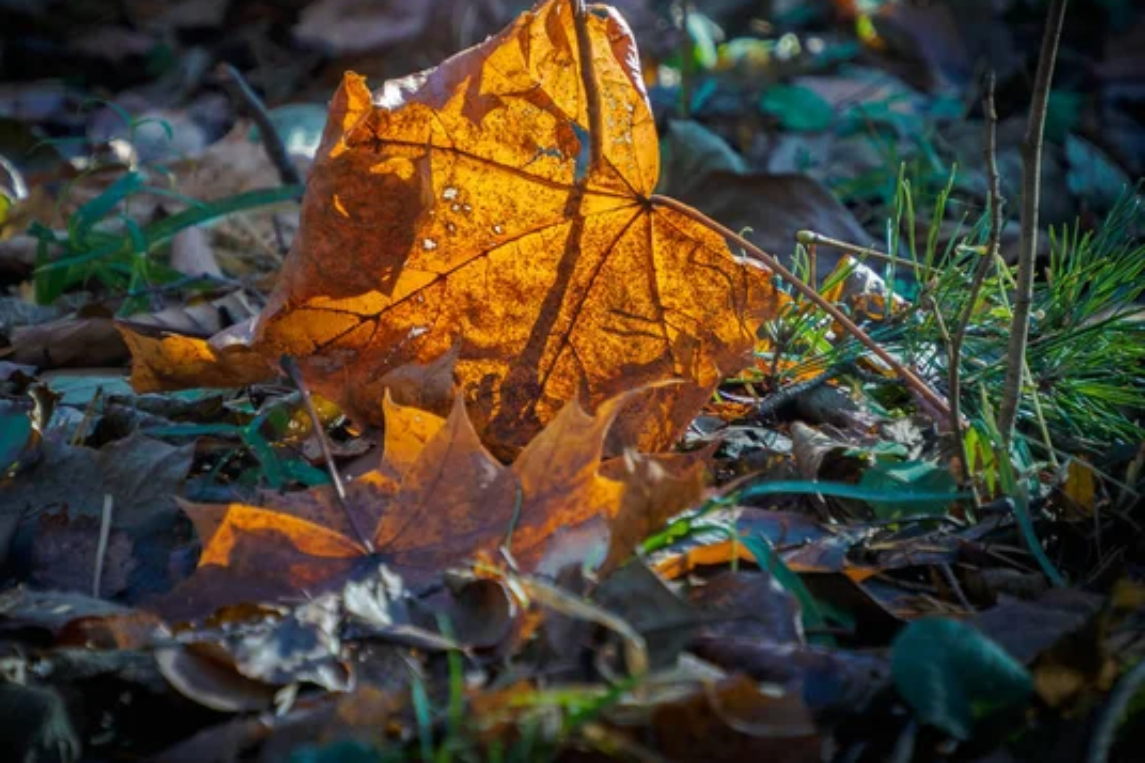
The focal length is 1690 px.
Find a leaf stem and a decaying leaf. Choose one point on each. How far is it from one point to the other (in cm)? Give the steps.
Leaf stem: at (817, 302), depth ~ 43.1 cm
Decaying leaf: at (505, 251), depth ~ 44.2 cm
Difference across the image ~ 8.0 cm
Depth difference = 44.2 - 43.1 = 1.1 cm
Total distance = sqrt(difference across the image**2 + depth difference**2) = sqrt(8.0**2 + 1.1**2) = 8.1 cm
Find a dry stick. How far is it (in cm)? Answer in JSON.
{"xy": [977, 274], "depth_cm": 42.4}
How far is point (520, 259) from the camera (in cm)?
44.2
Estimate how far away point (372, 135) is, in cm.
42.2
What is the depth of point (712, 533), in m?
0.401
